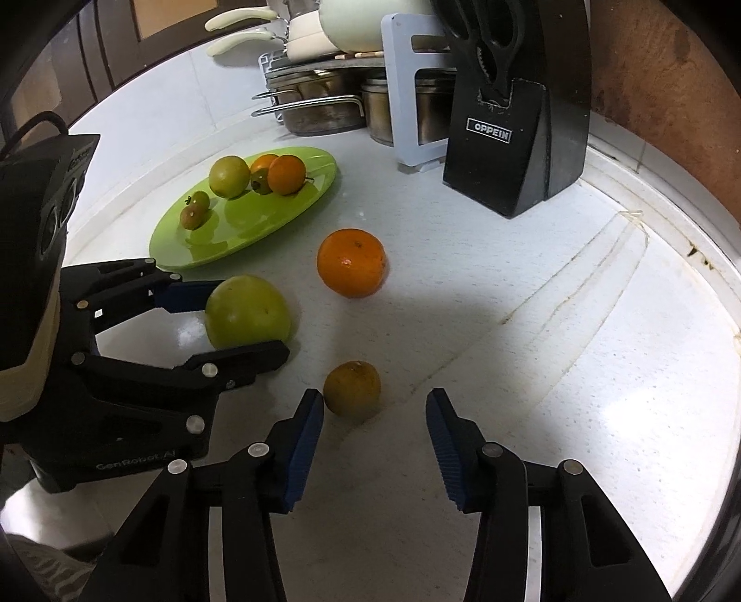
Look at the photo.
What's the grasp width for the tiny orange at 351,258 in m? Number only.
0.040

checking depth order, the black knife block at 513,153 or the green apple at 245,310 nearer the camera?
green apple

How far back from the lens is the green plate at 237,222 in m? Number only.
0.242

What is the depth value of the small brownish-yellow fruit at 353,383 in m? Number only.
0.120

